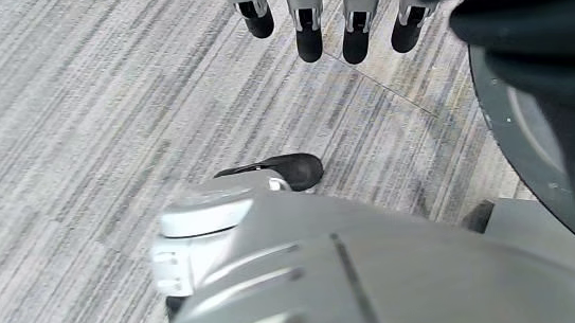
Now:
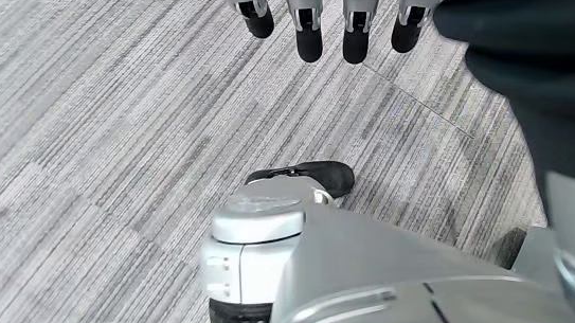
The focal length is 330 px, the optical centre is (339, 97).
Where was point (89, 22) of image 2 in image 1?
[26, 31]
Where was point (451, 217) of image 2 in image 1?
[421, 197]
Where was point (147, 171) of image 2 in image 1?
[106, 181]
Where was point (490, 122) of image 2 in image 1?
[454, 100]
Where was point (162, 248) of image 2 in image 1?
[131, 257]
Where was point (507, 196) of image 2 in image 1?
[474, 171]
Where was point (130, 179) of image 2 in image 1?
[89, 191]
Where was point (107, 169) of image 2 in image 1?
[63, 184]
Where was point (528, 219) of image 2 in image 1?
[496, 191]
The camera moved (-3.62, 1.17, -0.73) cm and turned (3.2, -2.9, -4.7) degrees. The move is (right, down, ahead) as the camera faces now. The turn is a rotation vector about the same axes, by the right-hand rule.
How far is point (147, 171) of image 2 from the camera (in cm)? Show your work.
In image 1: (106, 181)
Lens distortion: small
With the camera's turn undone = (106, 181) rotated by (-3.2, 2.9, 4.7) degrees = (121, 179)
Parallax in x = 121 - 147 = -26 px
Pixels from centre = 121 - 339 = -218 px
Depth = (focal length * move right - pixels from centre * move ahead) / parallax = (330 * (-3.62) - (-218) * (-0.73)) / (-26) = (-1194.6 - 159.14) / (-26) = -1353.74 / (-26) = 52.1 cm
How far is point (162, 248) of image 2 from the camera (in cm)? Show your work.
In image 1: (131, 257)
Lens distortion: small
With the camera's turn undone = (131, 257) rotated by (-3.2, 2.9, 4.7) degrees = (135, 258)
Parallax in x = 135 - 162 = -27 px
Pixels from centre = 135 - 339 = -204 px
Depth = (focal length * move right - pixels from centre * move ahead) / parallax = (330 * (-3.62) - (-204) * (-0.73)) / (-27) = (-1194.6 - 148.92) / (-27) = -1343.52 / (-27) = 49.8 cm
